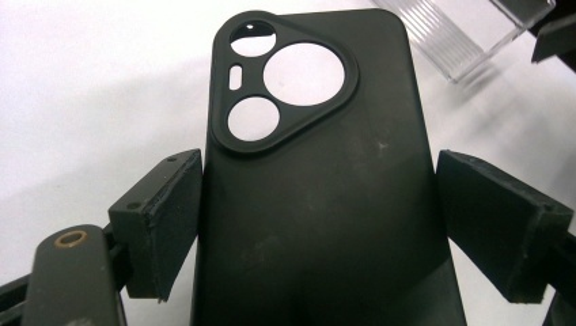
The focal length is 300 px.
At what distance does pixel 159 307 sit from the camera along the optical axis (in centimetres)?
14.0

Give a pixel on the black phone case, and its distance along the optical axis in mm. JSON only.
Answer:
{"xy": [319, 197], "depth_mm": 91}

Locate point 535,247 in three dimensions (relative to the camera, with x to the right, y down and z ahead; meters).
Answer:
(0.054, 0.018, 0.063)

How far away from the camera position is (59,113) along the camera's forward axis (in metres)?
0.16

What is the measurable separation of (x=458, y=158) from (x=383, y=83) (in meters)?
0.04

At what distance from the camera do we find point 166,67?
0.20m

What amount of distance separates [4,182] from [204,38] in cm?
15.0

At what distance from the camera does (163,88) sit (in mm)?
192

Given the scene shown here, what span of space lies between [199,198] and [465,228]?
0.08 metres

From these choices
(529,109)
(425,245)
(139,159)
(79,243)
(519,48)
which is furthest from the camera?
(519,48)

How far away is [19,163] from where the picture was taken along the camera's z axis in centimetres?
14.7

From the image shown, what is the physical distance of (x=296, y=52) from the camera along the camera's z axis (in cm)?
24.7

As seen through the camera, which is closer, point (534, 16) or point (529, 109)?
point (534, 16)

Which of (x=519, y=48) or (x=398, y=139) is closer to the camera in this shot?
(x=398, y=139)

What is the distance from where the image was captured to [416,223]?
0.09 m

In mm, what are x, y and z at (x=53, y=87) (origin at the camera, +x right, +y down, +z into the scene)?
(-136, -44, 169)

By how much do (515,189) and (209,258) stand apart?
82 millimetres

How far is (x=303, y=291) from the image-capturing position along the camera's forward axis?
0.08 meters
